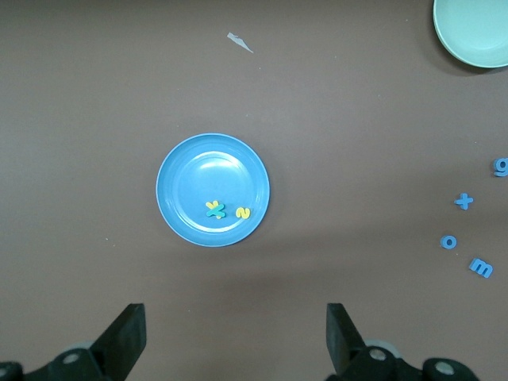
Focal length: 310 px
Q1. To slip past the blue cross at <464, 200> without contact, should the gripper travel along the right or left part of the frame?
[1] right
[2] left
A1. [2]

Q2. Suppose you trimmed away the left half of the picture. Would most of the sky-blue plate at <471, 27> remain?
[1] no
[2] yes
A2. [2]

